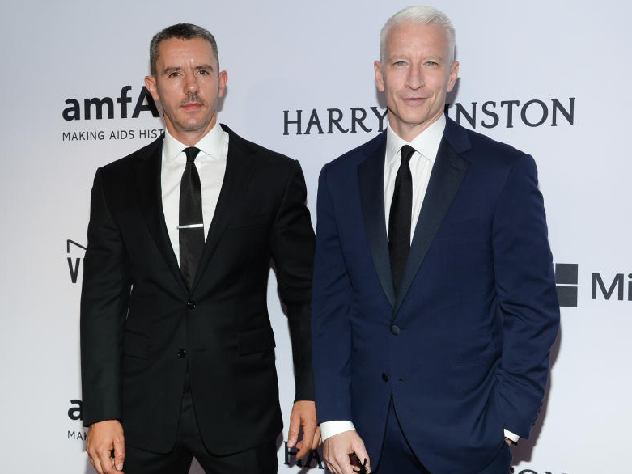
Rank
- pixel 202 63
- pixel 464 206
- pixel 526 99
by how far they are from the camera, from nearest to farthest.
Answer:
1. pixel 464 206
2. pixel 202 63
3. pixel 526 99

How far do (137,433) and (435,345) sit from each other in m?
1.01

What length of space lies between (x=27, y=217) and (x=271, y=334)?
5.81ft

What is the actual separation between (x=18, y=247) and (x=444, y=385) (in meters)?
2.47

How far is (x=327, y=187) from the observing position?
2.11 meters

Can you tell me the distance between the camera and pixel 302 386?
2.17 meters

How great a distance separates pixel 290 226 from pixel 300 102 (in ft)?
2.83

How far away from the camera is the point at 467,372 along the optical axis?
6.10ft

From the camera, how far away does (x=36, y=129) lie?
3305 millimetres

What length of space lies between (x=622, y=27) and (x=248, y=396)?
1968 mm

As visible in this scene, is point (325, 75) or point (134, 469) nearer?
point (134, 469)

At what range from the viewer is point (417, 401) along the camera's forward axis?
186 centimetres

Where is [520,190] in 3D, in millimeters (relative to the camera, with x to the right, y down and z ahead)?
(570, -130, 1817)

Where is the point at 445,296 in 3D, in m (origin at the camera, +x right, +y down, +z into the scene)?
(0.37, 0.17, 1.86)

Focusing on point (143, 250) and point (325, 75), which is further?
point (325, 75)

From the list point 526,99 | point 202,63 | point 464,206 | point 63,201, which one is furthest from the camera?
point 63,201

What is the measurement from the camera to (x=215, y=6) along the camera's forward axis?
9.76 ft

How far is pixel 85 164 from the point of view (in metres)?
3.23

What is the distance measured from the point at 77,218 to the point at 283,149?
1142 millimetres

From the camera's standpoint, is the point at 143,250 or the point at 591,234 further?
the point at 591,234

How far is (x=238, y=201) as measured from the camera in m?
2.15

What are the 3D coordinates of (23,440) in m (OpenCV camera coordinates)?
(-1.56, 1.08, 3.44)

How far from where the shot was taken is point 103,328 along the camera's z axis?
215 centimetres
